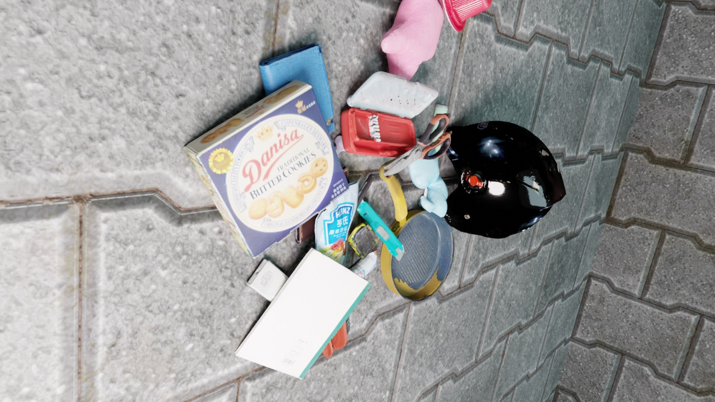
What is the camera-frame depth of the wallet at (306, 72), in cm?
73.9
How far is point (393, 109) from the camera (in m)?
0.85
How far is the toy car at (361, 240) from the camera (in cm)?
95.2
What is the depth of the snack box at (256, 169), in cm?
70.6
